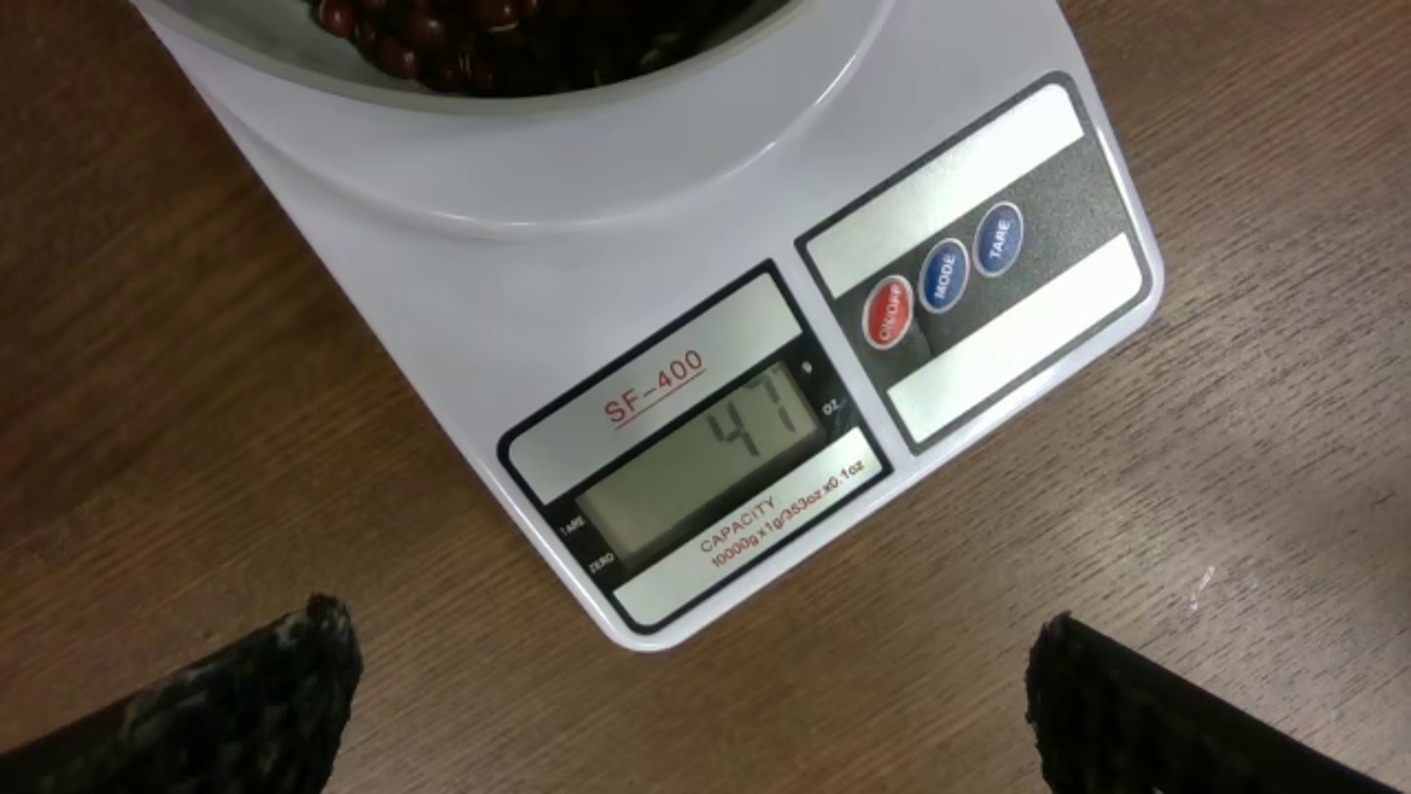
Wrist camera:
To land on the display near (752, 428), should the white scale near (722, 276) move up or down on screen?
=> Down
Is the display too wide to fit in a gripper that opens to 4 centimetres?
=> No
